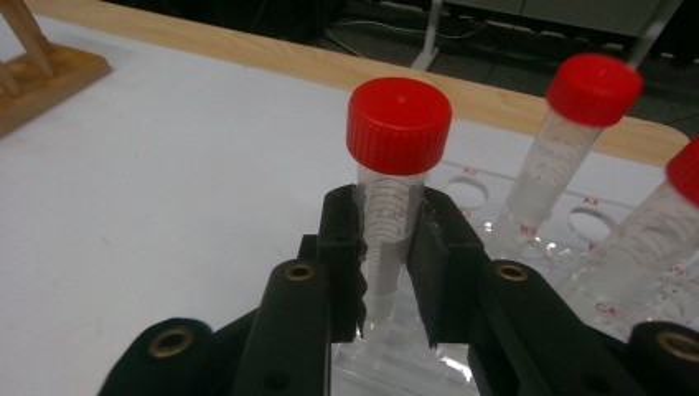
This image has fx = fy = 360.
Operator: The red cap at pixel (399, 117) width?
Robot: 1.8 cm.
